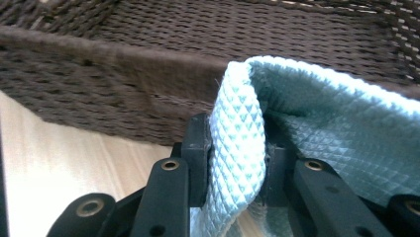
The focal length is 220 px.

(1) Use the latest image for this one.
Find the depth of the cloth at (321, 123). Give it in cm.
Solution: 7.8
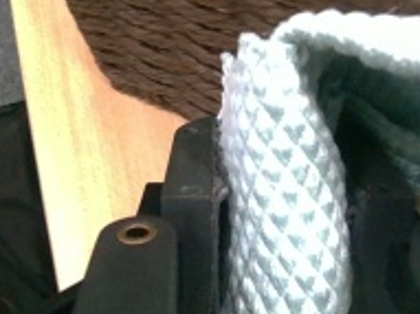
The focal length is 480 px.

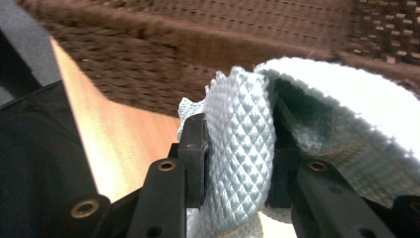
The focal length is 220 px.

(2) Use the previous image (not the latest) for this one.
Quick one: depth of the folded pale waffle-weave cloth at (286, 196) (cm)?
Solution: 7.1
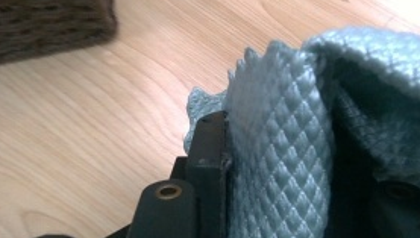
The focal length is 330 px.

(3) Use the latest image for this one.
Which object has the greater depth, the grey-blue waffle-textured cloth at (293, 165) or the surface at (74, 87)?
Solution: surface at (74, 87)
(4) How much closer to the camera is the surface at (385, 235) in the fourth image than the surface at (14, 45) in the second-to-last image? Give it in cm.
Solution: 94.7
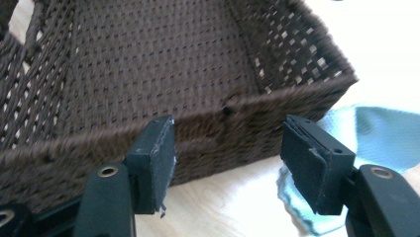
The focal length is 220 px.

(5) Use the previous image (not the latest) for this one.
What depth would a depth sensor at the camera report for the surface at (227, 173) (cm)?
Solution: 8.0
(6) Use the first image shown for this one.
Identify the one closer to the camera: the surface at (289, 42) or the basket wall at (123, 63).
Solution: basket wall at (123, 63)
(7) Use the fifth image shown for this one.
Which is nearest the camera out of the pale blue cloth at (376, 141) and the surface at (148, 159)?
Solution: surface at (148, 159)
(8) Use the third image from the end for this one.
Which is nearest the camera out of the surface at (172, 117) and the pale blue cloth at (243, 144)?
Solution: pale blue cloth at (243, 144)
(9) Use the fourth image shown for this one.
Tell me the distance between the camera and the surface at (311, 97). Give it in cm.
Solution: 6.5
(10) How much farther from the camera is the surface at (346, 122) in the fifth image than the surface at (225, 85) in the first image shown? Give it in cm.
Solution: 10.6
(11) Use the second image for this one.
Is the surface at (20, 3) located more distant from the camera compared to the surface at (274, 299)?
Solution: Yes.
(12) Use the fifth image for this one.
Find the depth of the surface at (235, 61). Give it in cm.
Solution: 29.7
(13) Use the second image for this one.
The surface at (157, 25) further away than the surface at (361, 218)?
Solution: Yes.
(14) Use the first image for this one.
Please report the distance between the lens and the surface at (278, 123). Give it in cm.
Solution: 9.0
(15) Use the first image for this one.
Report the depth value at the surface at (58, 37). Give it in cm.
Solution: 11.5
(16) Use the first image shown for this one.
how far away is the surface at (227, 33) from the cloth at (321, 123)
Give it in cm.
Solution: 23.8
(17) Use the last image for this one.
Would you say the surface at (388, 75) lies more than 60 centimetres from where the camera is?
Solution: No.
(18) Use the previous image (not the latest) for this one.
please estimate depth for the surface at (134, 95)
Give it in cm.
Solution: 24.1
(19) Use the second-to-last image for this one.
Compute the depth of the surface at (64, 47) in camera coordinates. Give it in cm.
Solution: 25.4
